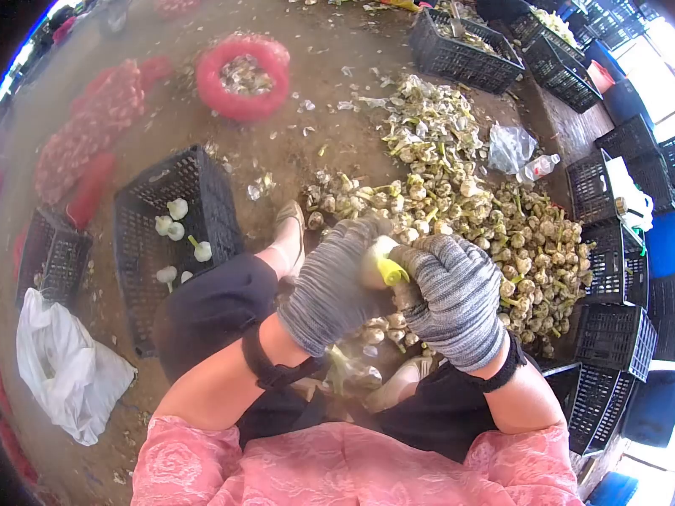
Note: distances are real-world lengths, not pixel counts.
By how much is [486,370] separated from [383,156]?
2.243ft

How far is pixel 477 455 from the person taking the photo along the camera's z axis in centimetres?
25.6

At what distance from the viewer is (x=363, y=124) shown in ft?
2.532

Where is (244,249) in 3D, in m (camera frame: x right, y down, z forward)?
(-0.247, -0.012, 0.662)

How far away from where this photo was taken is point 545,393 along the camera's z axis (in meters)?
0.187

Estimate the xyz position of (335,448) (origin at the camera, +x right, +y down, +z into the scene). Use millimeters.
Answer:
(-6, 233, 247)

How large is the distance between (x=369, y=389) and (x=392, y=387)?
8.4 centimetres

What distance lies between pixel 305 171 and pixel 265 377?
62.1cm

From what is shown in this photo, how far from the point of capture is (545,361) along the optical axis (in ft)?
2.177

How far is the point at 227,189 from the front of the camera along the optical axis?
678mm

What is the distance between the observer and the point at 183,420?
0.187 meters

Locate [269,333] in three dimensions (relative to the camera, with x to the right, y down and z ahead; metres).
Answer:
(-0.060, 0.069, 0.214)

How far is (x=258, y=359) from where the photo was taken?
8.03 inches

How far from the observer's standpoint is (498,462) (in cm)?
18.2

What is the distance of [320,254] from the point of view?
0.222 m
